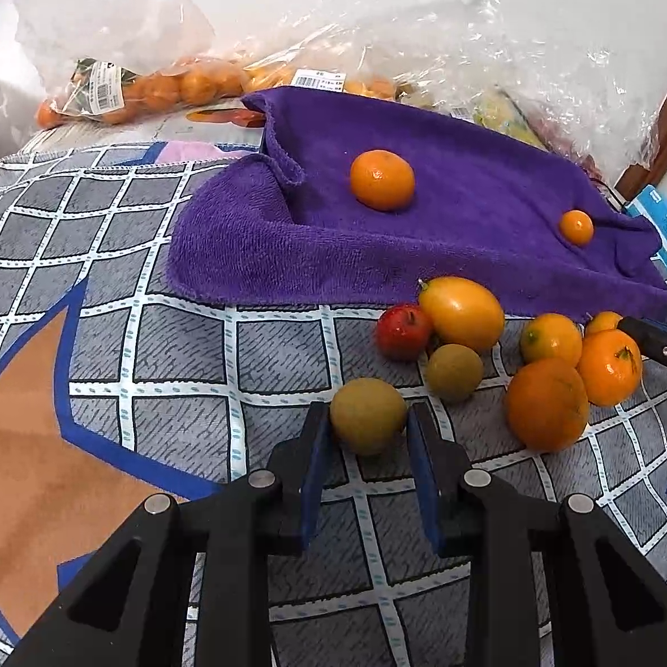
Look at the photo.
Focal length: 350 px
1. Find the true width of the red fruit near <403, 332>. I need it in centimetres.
2.5 centimetres.
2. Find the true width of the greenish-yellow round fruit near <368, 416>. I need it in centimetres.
2.6 centimetres.
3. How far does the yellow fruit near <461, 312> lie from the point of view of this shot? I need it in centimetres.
14.5 centimetres.
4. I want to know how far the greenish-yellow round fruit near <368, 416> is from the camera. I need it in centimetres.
10.9 centimetres.
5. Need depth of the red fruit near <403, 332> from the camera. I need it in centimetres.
14.1 centimetres.
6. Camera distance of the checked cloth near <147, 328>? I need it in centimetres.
11.8 centimetres.
